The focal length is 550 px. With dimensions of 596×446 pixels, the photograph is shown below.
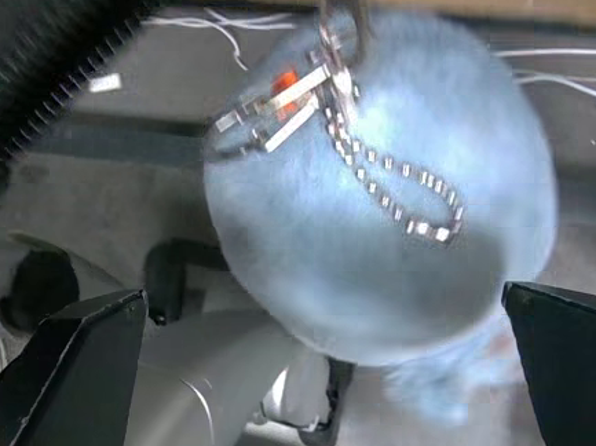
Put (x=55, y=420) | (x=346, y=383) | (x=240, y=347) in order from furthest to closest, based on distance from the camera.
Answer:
1. (x=346, y=383)
2. (x=240, y=347)
3. (x=55, y=420)

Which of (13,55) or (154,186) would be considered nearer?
(13,55)

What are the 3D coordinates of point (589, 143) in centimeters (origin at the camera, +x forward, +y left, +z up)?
(73.4, -38.0, 10.3)

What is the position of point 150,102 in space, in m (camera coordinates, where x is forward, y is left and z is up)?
(0.823, 0.225, 0.183)

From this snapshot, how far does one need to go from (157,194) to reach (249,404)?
0.540 meters

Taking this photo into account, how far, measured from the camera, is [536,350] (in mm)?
98

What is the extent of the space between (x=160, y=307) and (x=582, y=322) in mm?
744

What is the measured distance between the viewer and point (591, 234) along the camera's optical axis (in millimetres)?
744

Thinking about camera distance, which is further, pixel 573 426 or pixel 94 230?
pixel 94 230

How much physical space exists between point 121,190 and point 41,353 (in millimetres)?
809

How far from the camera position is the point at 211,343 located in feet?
1.103

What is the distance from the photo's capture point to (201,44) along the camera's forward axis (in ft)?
2.695

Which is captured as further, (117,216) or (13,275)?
(117,216)

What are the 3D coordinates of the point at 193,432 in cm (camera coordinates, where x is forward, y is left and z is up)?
(26.9, 5.3, -10.7)

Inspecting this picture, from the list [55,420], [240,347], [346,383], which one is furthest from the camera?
[346,383]

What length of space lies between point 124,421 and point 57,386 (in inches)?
1.29

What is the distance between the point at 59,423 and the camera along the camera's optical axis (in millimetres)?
64

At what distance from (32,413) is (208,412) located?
0.236m

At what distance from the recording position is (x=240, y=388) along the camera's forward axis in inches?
12.88

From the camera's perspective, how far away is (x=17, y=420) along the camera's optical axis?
5.9 cm

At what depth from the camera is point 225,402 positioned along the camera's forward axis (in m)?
0.301

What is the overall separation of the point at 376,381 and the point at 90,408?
0.717m

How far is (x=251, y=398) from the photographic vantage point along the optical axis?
0.350 metres
